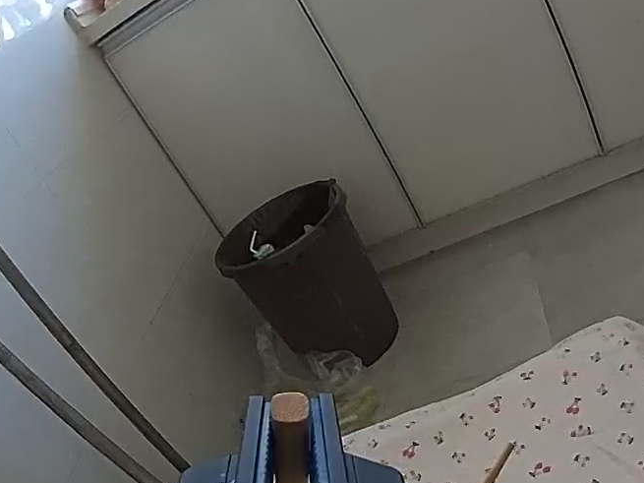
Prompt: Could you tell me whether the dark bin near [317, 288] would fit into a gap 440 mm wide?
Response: yes

